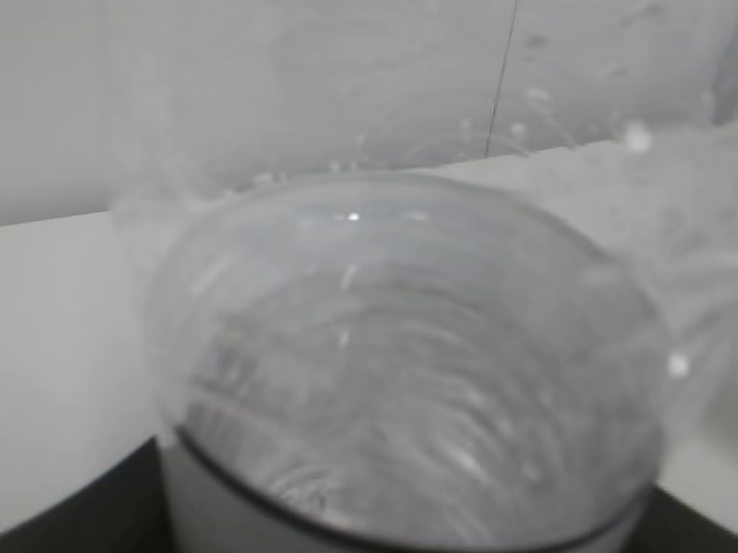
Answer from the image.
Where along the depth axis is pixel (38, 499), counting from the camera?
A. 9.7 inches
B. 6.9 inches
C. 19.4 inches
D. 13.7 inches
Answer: B
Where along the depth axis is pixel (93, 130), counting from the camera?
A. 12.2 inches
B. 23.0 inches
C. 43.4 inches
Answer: A
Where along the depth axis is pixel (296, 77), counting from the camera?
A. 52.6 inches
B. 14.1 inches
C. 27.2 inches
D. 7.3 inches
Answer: B
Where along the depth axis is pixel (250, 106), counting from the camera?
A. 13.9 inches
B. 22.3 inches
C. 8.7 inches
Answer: A
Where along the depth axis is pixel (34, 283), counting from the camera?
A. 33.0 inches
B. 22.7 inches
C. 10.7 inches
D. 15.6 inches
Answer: C
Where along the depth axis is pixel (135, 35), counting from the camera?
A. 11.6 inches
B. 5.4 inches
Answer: A
